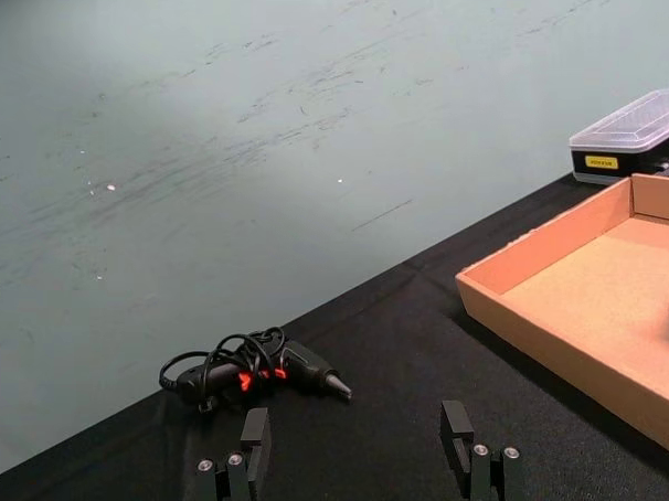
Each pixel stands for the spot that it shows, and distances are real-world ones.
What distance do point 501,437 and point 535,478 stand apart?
3.0cm

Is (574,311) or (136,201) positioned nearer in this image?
(574,311)

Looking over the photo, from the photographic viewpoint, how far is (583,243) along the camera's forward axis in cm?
38.4

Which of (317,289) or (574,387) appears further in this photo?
(317,289)

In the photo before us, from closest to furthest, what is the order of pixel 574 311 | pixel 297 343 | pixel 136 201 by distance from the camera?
pixel 574 311 → pixel 297 343 → pixel 136 201

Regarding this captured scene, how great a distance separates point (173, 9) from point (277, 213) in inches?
12.49

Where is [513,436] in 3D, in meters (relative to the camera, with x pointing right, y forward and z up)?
(0.105, 0.253, -0.109)

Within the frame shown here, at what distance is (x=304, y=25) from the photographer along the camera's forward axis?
63.1 cm

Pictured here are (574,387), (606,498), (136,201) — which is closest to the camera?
(606,498)

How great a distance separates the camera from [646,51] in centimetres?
81.7

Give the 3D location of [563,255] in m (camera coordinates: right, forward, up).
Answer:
(0.202, 0.379, -0.004)

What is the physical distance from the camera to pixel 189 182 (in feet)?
2.132

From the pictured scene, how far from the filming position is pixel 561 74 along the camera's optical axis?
77.8 centimetres

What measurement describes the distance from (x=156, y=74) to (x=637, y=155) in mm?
590

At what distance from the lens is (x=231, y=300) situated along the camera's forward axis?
0.726 m

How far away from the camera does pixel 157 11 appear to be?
57.5 cm

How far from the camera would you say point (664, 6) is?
2.615 ft

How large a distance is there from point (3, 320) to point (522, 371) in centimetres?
69.7

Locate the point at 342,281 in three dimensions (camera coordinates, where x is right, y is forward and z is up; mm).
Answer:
(15, 778, -56)

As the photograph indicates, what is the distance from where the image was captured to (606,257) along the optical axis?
14.09 inches

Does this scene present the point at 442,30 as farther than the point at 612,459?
Yes

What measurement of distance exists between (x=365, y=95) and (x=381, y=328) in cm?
43.2

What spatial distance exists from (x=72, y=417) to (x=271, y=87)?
0.615 metres
